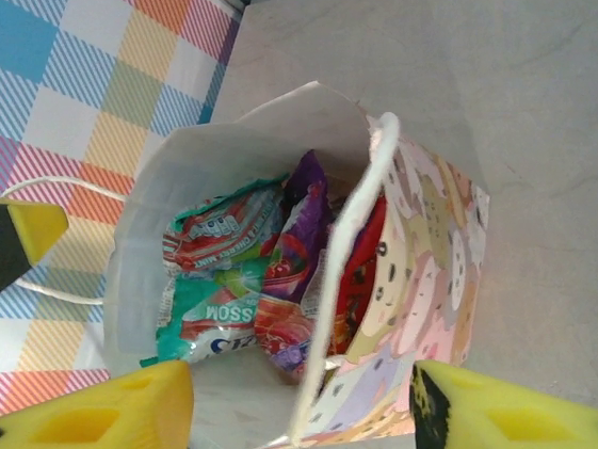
Question: Farther one, the surface at (578, 80) or the surface at (134, 202)?
Answer: the surface at (578, 80)

Question: need distance the surface at (578, 80) to the surface at (507, 209)
Report lengths in inches.
Answer: approx. 5.0 inches

Question: I need the actual distance from the surface at (274, 217) to the surface at (134, 202), not the on-screen one. Report lengths in inches.
Answer: approx. 4.1 inches

Question: What's the distance from my viewpoint to the surface at (595, 179), in inches?
Answer: approx. 13.5 inches

Question: What's the distance to the surface at (571, 101) from the camera position, in inches?
Answer: approx. 14.5 inches

Question: Need depth of the surface at (521, 301) from the camera. Report lengths in inches.
Answer: approx. 14.1 inches

Question: From where the camera stands, is the surface at (507, 209) or the surface at (274, 217) closer?
Answer: the surface at (274, 217)

